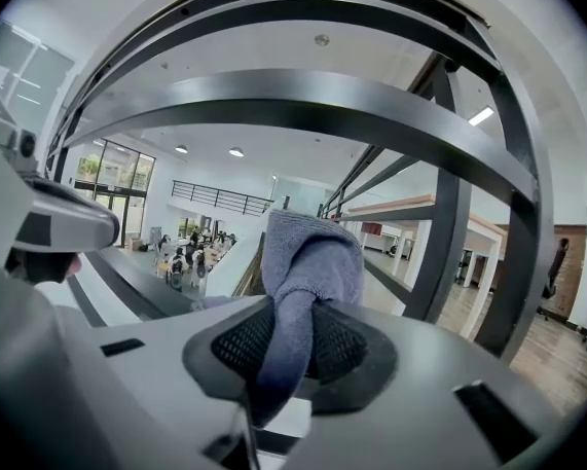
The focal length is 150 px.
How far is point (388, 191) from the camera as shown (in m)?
5.70

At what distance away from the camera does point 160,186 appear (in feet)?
21.51

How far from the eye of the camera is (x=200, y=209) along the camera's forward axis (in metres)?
7.04

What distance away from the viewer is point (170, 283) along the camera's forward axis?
395.3 cm

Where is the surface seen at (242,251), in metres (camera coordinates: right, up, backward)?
(-1.153, -0.379, -3.398)

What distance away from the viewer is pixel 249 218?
22.317 feet

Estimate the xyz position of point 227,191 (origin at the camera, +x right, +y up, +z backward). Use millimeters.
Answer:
(-3169, 2057, -6945)

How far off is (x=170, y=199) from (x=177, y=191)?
2.177ft

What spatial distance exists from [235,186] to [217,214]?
5.327 ft

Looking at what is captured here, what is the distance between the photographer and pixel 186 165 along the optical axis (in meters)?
7.24

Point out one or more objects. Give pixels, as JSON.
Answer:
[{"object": "grey-blue cloth", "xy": [310, 255]}]

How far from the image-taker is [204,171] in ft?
23.51

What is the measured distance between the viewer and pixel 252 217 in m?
6.81

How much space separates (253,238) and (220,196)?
4.47m
